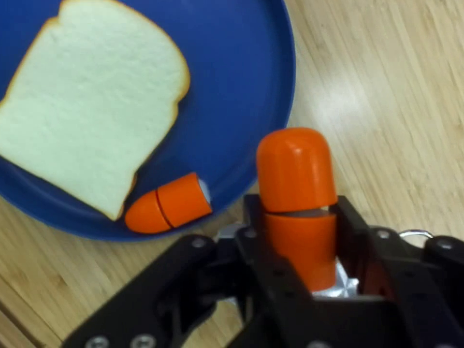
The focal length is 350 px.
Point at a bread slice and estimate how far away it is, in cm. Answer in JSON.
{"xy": [80, 121], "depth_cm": 24.5}
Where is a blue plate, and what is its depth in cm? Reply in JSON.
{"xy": [231, 34], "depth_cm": 25.6}
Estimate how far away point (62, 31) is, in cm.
23.2
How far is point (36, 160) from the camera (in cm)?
24.9
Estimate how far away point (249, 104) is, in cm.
26.8
